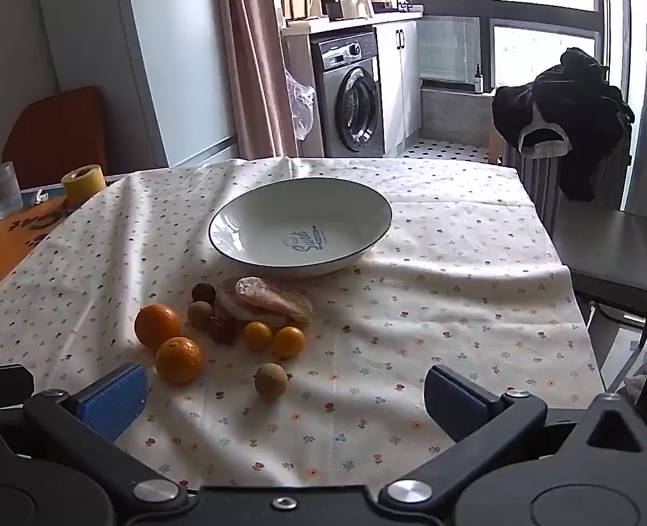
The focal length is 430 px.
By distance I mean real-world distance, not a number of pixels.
Work out how far the spot at pixel (368, 65) is from the spot at pixel (248, 421).
Answer:
Close to 2147 millimeters.
For this image, determine the depth of the spot at pixel (368, 65).
Answer:
The camera is 2092 millimeters from the spot at pixel (368, 65).
Please report the distance between the lens and the spot at pixel (416, 370).
Answer:
Maybe 335 millimeters.
camera-to-spot at pixel (218, 156) minus camera-to-spot at pixel (478, 461)?
Answer:
Roughly 1338 millimeters.
What's nearer the camera in this picture, the spot at pixel (336, 90) or the spot at pixel (316, 390)?
Answer:
The spot at pixel (316, 390) is in front.
Tell me the distance from the camera to the spot at pixel (248, 421).
Answer:
The camera is 305 millimeters from the spot at pixel (248, 421).
